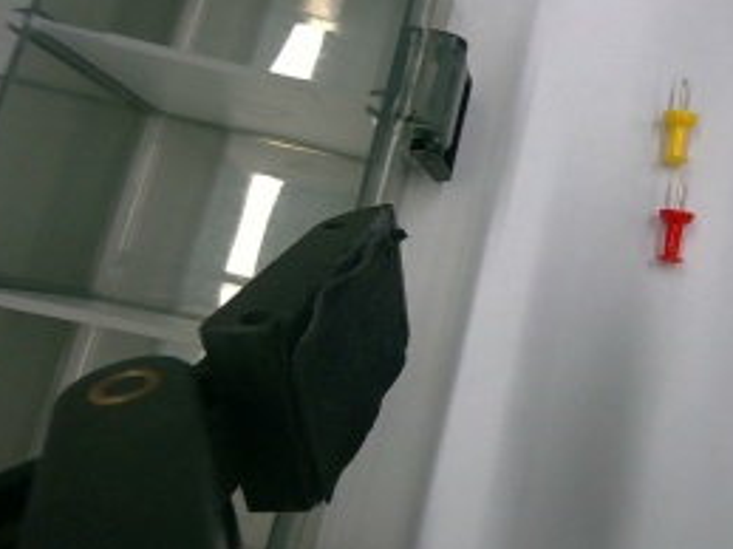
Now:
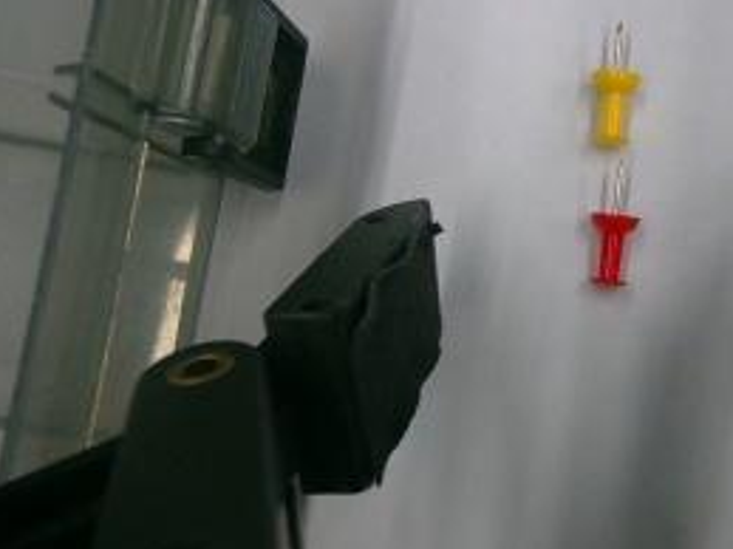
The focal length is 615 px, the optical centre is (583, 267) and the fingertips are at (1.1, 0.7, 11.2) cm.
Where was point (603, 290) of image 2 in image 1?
[665, 266]
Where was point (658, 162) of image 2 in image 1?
[708, 177]
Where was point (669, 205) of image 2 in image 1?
[716, 207]
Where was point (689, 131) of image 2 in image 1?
[731, 156]
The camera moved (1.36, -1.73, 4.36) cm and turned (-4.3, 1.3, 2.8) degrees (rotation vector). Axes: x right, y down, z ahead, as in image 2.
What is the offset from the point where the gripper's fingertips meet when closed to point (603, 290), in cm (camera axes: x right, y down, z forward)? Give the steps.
Same point in image 1: (665, 266)
Lens distortion: small
Without the rotation = (665, 266) rotated by (4.3, -1.3, -2.8) degrees = (650, 216)
Parallax in y = 216 - 290 = -74 px
Pixels from centre = 216 - 267 = -51 px
Depth = (focal length * move down - pixels from centre * move ahead) / parallax = (615 * (-1.73) - (-51) * 4.36) / (-74) = (-1063.95 - (-222.36)) / (-74) = -841.59 / (-74) = 11.4 cm
Right of the camera = (x - centre x) * depth / focal length = (603 - 583) * 11.4 / 615 = 0.4 cm
Down from the camera = (y - centre y) * depth / focal length = (290 - 267) * 11.4 / 615 = 0.4 cm
From the fingertips = (right, down, depth) - fingertips = (0.4, 0.4, 11.4) - (1.1, 0.7, 11.2) = (-0.7, -0.3, 0.2) cm
Is that point where the fingertips would close? yes
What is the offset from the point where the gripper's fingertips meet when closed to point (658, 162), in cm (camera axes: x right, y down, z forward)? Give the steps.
Same point in image 1: (708, 177)
Lens distortion: small
Without the rotation = (708, 177) rotated by (4.3, -1.3, -2.8) degrees = (689, 124)
Parallax in y = 124 - 162 = -38 px
Pixels from centre = 124 - 267 = -143 px
Depth = (focal length * move down - pixels from centre * move ahead) / parallax = (615 * (-1.73) - (-143) * 4.36) / (-38) = (-1063.95 - (-623.48)) / (-38) = -440.47 / (-38) = 11.6 cm
Right of the camera = (x - centre x) * depth / focal length = (658 - 583) * 11.6 / 615 = 1.4 cm
Down from the camera = (y - centre y) * depth / focal length = (162 - 267) * 11.6 / 615 = -2.0 cm
From the fingertips = (right, down, depth) - fingertips = (1.4, -2.0, 11.6) - (1.1, 0.7, 11.2) = (0.3, -2.7, 0.4) cm
Is that point where the fingertips would close? no
